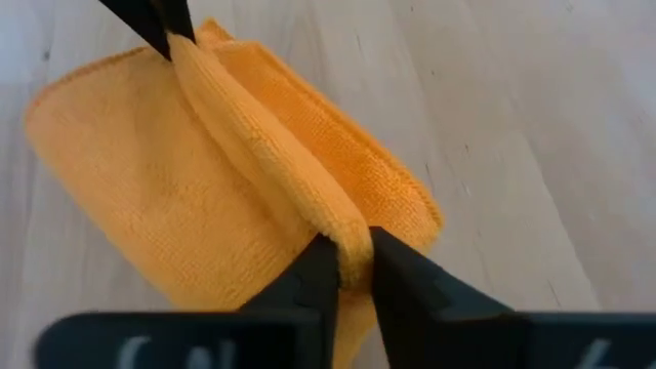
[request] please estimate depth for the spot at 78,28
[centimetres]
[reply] Maybe 17.1cm.
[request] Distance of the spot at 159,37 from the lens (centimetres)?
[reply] Depth: 13.8cm.
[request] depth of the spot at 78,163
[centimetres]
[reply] The spot at 78,163 sits about 13.1cm away.
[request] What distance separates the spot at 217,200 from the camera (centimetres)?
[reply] Estimated at 13.0cm.
